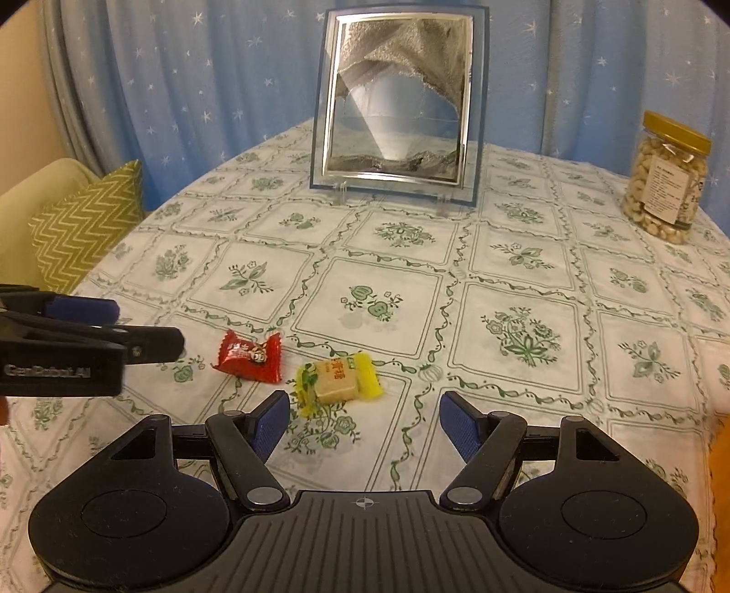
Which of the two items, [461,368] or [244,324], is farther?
[244,324]

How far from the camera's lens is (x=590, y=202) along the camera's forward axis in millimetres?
333

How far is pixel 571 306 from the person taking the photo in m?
0.210

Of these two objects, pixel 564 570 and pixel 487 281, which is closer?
pixel 564 570

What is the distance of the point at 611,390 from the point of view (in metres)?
0.160

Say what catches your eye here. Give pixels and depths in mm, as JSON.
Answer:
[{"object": "yellow candy", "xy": [340, 382], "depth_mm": 172}, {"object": "red candy", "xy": [249, 357], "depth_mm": 183}]

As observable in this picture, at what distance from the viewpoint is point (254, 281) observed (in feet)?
0.834

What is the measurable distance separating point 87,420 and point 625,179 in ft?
2.366

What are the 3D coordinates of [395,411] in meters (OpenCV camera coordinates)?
(0.016, 0.048, 0.169)

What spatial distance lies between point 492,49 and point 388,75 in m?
0.285

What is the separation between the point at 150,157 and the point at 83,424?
0.977 metres

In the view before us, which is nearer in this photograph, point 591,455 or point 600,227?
point 591,455

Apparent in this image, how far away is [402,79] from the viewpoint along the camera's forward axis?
0.899 feet

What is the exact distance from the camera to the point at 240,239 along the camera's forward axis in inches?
11.76

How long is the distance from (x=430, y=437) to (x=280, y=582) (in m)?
0.131

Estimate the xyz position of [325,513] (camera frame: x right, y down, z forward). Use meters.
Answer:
(-0.007, 0.035, 0.053)

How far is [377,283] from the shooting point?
0.785ft

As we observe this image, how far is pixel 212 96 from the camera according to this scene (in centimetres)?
61.8
